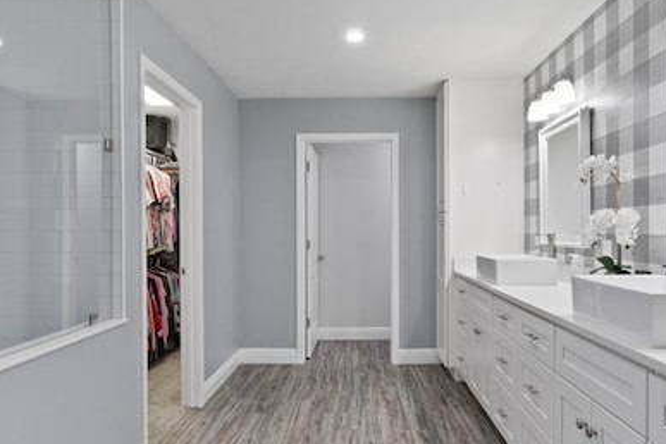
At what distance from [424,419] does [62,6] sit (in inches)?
116

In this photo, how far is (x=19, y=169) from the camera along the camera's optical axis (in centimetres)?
184

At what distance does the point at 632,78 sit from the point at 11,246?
9.04 feet

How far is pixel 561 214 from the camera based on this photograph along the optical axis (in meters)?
3.29

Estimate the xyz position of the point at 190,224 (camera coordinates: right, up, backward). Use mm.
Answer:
(-975, -22, -3568)

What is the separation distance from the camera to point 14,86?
1854 millimetres

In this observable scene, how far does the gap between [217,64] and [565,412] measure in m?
3.23

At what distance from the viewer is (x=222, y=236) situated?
421cm

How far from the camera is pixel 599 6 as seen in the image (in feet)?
9.07

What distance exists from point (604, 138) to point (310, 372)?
2947 millimetres

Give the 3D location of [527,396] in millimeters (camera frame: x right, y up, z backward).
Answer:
(886, -795, -2263)

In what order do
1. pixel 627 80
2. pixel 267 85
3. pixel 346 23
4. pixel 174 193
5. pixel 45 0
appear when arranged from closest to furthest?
pixel 45 0 < pixel 627 80 < pixel 346 23 < pixel 267 85 < pixel 174 193

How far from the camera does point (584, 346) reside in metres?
1.68

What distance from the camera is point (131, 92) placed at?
2.59m

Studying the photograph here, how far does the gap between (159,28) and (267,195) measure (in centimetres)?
206

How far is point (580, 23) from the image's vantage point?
9.82ft

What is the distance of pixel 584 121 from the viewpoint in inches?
115

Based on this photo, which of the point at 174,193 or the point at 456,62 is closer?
the point at 456,62

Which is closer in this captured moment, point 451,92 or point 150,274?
point 451,92

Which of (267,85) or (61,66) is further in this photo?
(267,85)

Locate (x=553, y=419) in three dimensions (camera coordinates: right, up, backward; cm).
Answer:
(87, -78, -196)

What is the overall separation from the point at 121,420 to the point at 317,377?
203 cm

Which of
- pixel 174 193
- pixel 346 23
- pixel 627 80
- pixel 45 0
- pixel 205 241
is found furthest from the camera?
pixel 174 193
